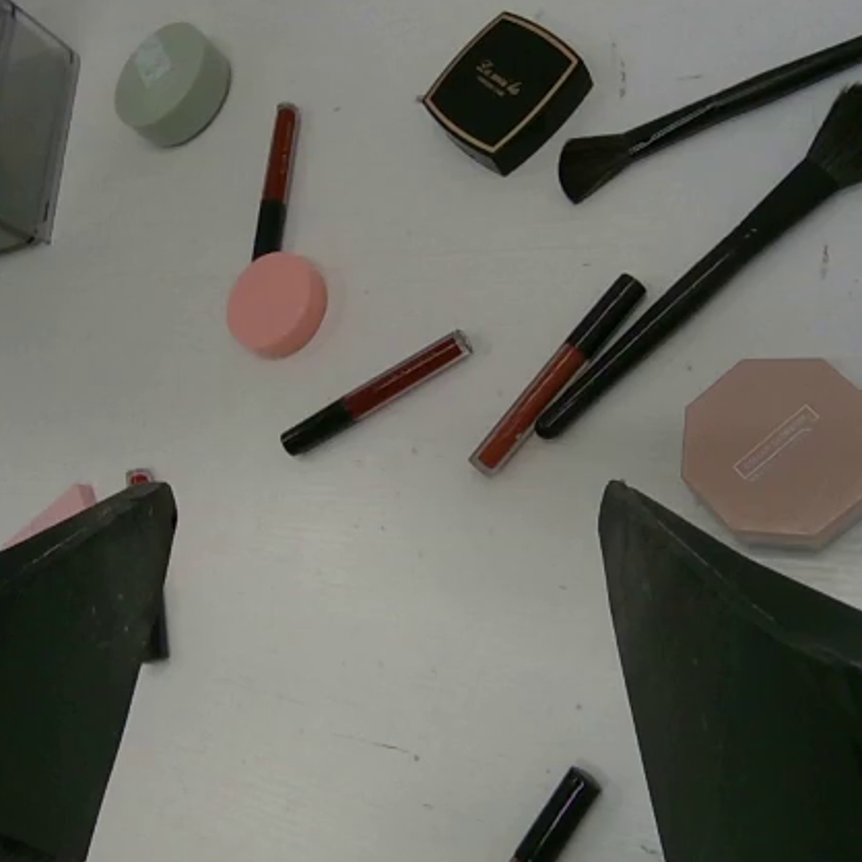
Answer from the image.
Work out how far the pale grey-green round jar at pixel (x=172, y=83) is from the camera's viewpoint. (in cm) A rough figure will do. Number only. 50
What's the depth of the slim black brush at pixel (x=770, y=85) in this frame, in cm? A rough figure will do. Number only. 34
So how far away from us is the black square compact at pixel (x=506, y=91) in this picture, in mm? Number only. 387
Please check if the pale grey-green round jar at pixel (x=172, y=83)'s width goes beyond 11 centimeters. no
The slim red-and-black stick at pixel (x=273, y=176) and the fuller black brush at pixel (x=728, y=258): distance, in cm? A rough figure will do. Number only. 26
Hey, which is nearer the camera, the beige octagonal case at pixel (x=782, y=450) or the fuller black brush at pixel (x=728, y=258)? beige octagonal case
